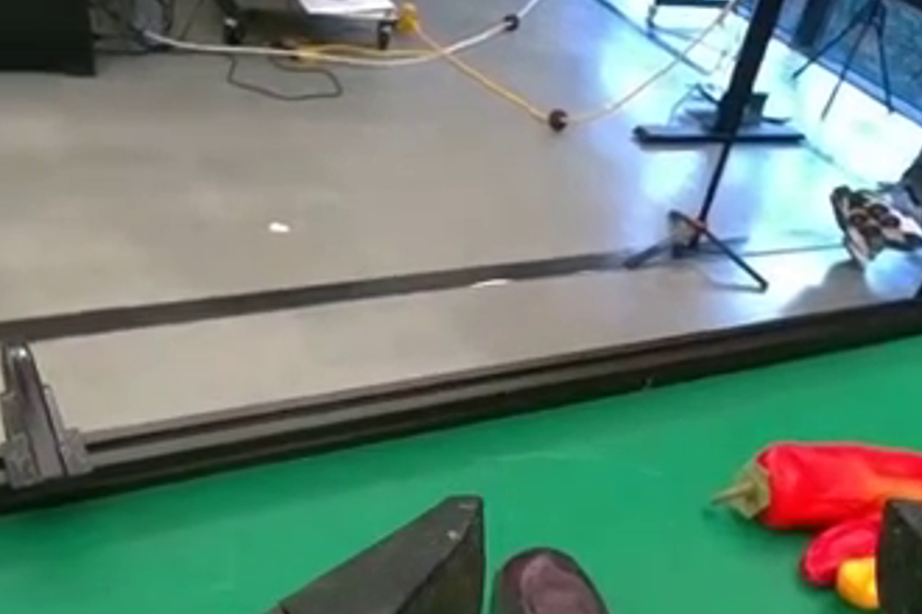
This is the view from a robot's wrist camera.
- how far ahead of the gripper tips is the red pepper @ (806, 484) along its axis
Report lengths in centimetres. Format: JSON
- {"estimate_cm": 26.7}
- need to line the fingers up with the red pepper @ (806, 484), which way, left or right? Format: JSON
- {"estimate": "right"}
